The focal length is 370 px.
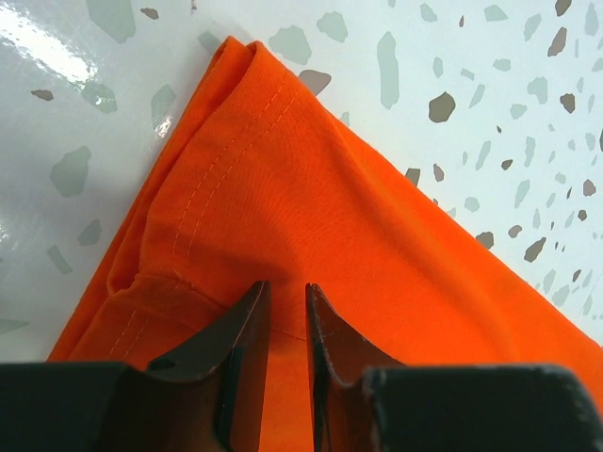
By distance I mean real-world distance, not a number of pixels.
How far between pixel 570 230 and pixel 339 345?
27.2 cm

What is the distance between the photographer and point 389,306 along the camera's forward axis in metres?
0.194

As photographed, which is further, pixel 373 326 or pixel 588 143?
pixel 588 143

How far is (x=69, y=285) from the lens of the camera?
0.124 m

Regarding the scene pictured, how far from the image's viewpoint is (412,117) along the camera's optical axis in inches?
7.00

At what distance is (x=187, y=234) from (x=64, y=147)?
0.047 m

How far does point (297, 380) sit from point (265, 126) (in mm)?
118

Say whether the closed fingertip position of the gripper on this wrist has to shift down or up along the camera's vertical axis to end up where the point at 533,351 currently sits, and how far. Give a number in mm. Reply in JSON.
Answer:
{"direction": "down", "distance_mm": 70}

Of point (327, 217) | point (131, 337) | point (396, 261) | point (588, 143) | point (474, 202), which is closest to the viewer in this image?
point (131, 337)

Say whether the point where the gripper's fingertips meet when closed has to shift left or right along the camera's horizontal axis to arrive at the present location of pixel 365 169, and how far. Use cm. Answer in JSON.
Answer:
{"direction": "right", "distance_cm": 3.3}

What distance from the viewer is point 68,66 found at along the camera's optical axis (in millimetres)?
110

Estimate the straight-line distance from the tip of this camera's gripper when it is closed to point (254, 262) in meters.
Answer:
0.018

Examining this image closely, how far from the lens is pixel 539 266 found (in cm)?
26.6

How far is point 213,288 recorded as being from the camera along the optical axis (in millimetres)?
144

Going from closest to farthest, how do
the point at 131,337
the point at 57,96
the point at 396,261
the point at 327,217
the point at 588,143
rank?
the point at 57,96, the point at 131,337, the point at 327,217, the point at 396,261, the point at 588,143

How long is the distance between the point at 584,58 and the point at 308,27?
0.202 meters

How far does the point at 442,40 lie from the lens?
0.176 m

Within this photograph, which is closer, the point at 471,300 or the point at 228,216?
the point at 228,216

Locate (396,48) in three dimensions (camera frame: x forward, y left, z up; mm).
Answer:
(165, -40, 82)

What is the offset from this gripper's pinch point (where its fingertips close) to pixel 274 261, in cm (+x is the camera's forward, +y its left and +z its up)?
(0.7, 0.6, 1.1)

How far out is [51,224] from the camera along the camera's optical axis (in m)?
0.118

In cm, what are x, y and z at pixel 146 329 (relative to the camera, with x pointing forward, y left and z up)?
(13.6, 6.0, -3.7)

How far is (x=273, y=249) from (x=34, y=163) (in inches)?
3.40

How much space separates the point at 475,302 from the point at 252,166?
16.3 cm

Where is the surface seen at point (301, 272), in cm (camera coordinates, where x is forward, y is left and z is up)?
(16.3, 0.3, -1.9)

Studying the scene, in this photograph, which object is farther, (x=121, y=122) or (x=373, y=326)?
(x=373, y=326)

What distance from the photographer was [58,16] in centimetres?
10.7
